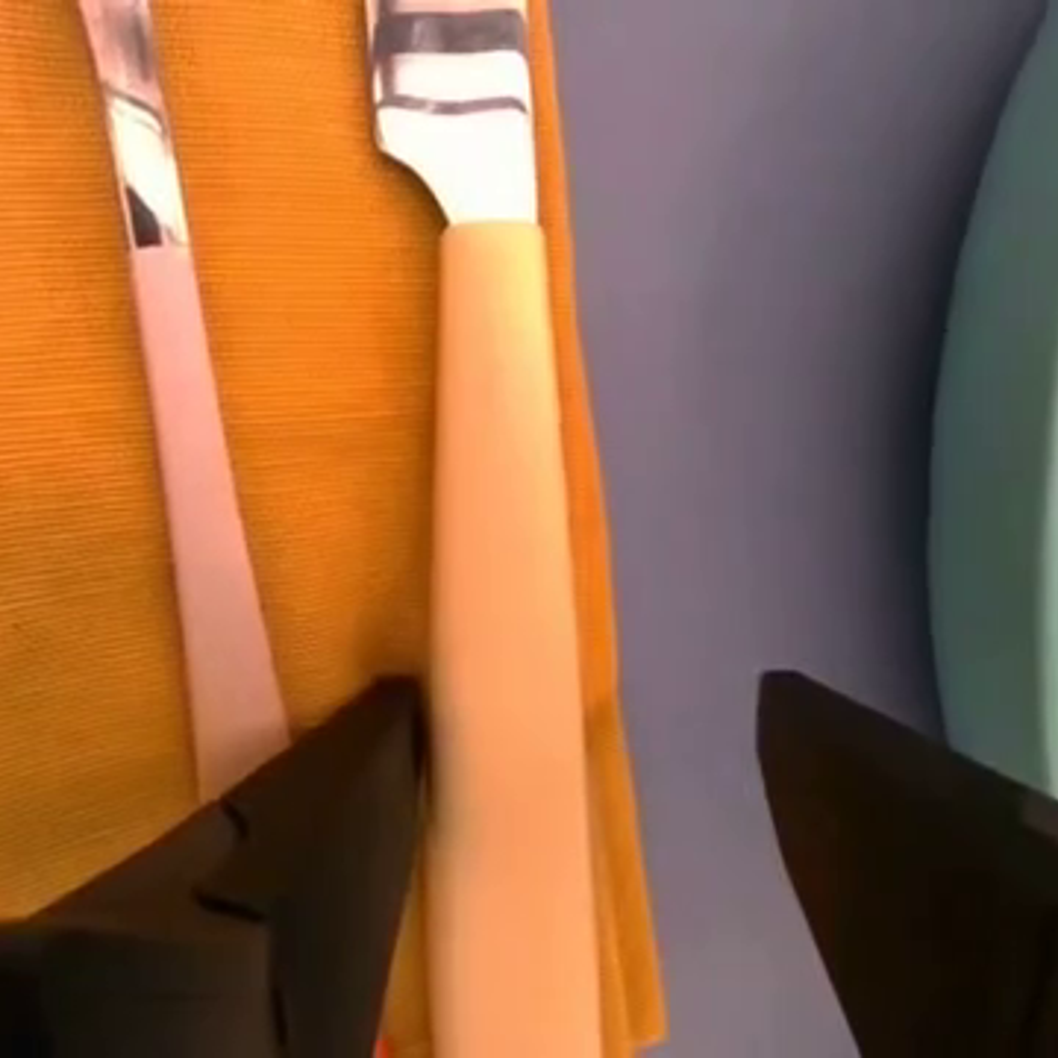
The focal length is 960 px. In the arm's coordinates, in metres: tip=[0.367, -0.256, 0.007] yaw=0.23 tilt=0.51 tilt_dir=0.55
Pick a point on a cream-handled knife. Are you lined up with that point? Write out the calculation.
Cream-handled knife: pixel (501, 677)
Where the gripper would land: (577, 703)
Offset right in the picture ~ -0.012 m
Offset up in the picture ~ 0.007 m
Picture right, in the arm's axes = (cos(yaw), sin(yaw)) = (cos(0.23), sin(0.23)) = (0.974, 0.228)
Picture up, in the arm's axes = (-sin(yaw), cos(yaw)) = (-0.228, 0.974)
Move = offset right * picture right + offset up * picture up = -0.012 * (0.974, 0.228) + 0.007 * (-0.228, 0.974) = (-0.013, 0.004) m
Target = tip + move = (0.367, -0.256) + (-0.013, 0.004) = (0.354, -0.252) m
Distance to move = sqrt((-0.013)**2 + 0.004**2) = 0.014 m
Lined up (within 0.02 m)? 0.014 < 0.02, so yes
